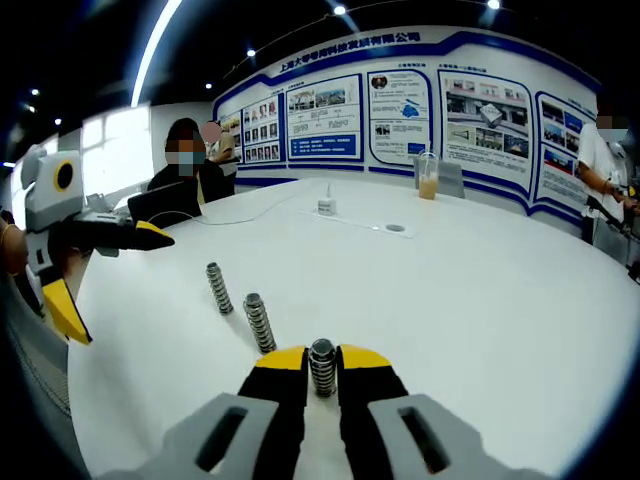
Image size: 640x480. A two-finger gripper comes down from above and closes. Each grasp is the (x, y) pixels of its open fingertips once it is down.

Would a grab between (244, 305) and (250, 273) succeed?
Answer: No

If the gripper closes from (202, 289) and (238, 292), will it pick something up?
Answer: Yes

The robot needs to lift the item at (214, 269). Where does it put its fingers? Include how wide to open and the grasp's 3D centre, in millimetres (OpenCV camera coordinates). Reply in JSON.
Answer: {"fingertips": [[213, 300], [225, 282]], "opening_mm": 32, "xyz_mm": [-106, 45, 194]}

